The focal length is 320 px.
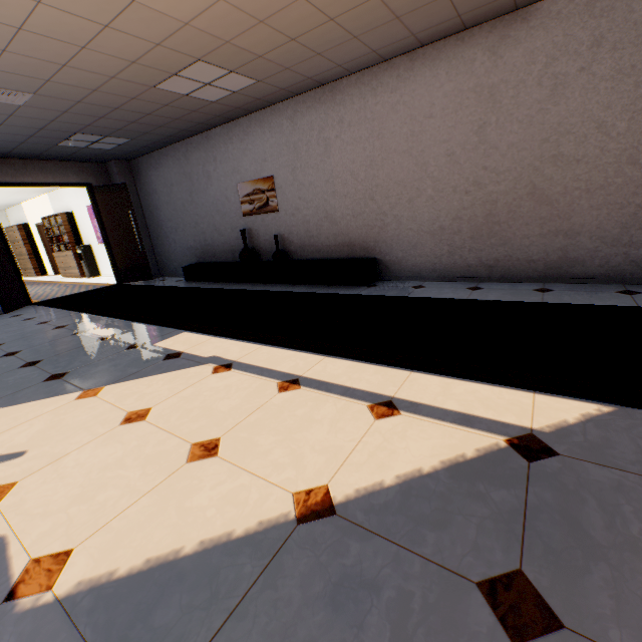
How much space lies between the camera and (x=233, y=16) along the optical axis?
3.01 meters

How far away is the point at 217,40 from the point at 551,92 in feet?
12.0

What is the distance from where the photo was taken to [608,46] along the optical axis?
10.5 feet

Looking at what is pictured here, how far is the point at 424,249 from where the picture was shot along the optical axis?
15.9ft

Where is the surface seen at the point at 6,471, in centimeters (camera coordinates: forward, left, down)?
(181, 178, 85)

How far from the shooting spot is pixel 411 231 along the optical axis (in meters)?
4.87

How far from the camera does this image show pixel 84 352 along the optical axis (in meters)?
3.62

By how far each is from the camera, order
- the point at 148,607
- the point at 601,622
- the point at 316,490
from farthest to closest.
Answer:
the point at 316,490, the point at 148,607, the point at 601,622

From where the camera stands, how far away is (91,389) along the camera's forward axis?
2691 mm

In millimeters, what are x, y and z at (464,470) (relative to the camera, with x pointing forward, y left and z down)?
(1449, -650, 677)

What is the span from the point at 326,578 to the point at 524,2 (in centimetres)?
521

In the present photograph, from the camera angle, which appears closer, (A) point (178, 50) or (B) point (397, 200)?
(A) point (178, 50)

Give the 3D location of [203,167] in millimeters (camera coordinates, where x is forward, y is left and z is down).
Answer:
(6855, 2517, -3288)

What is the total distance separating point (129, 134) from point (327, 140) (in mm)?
3923

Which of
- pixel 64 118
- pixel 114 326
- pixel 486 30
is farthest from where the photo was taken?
pixel 64 118

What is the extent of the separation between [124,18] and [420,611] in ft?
14.8

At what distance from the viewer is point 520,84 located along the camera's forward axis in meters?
3.67

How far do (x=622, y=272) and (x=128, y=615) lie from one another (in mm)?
5121

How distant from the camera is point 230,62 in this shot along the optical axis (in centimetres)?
385

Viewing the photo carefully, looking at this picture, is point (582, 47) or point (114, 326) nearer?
point (582, 47)

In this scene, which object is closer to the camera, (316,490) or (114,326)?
(316,490)

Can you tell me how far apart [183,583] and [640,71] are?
5346 mm

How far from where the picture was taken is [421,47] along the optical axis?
4062 millimetres
